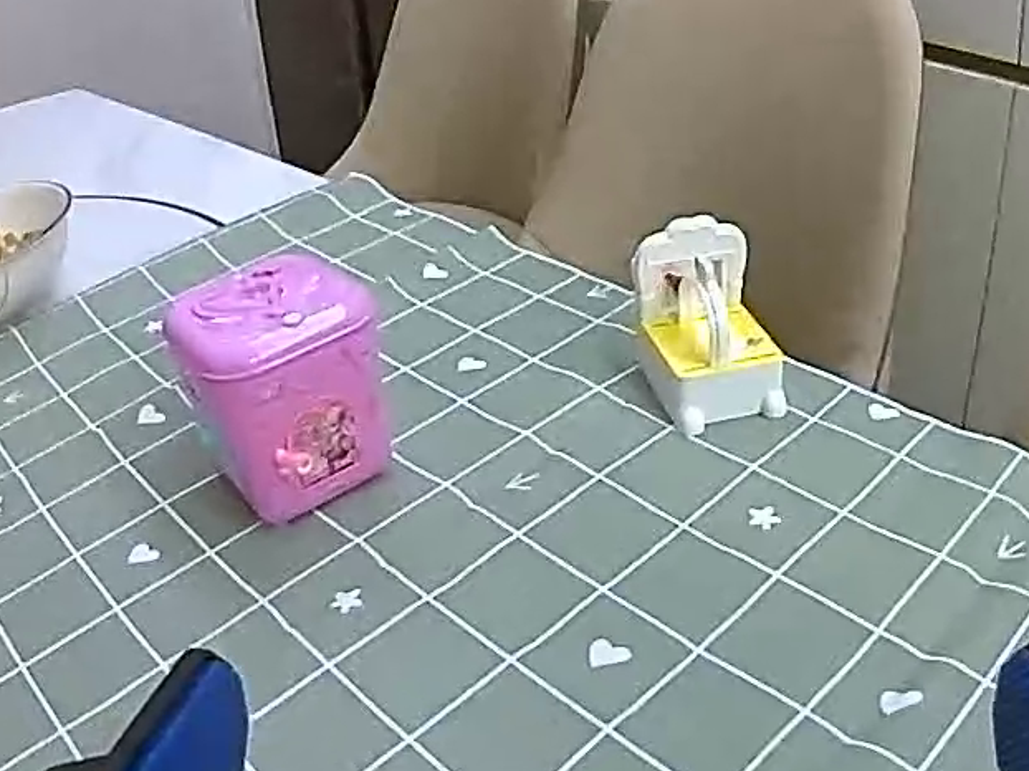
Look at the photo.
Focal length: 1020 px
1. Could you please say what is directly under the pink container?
A grey-green checked tablecloth is under the pink container.
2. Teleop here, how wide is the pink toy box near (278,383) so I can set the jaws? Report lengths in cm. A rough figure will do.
8 centimetres
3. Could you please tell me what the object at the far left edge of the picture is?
A bowl
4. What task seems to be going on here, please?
Picking up or moving toys
